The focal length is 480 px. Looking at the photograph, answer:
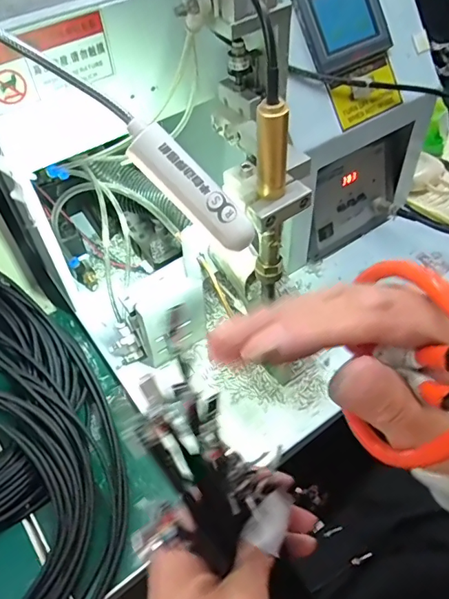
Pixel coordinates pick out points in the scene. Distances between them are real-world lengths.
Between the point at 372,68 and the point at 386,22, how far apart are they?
0.039 metres

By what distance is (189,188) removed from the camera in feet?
0.834

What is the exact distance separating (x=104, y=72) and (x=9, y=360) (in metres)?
0.261

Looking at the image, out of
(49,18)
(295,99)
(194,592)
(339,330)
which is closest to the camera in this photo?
(339,330)

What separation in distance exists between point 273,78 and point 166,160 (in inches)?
2.68

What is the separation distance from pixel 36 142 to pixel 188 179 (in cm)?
19.2

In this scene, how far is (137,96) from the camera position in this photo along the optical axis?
15.53 inches

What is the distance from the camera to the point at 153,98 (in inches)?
15.78

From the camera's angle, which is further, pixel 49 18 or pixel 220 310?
pixel 220 310

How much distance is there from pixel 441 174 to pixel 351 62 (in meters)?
0.254

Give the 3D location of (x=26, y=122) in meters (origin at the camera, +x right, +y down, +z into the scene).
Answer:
(-0.150, -0.134, 0.364)

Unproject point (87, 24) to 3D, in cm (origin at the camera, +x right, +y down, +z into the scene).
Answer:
(-9.5, -19.2, 33.6)

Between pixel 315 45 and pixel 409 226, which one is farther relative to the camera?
pixel 409 226

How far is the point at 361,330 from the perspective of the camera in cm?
14.3

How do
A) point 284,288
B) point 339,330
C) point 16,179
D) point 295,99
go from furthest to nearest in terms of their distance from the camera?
point 284,288, point 295,99, point 16,179, point 339,330

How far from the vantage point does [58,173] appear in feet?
1.372

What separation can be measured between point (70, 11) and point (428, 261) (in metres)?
0.412

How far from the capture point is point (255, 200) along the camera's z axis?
0.291m

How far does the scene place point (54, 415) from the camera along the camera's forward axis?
401mm

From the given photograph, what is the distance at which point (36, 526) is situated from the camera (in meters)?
0.383

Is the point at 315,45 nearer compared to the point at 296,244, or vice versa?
the point at 315,45

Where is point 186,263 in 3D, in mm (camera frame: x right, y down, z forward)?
(-31, -30, 404)

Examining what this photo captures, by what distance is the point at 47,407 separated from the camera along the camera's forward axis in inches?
15.95
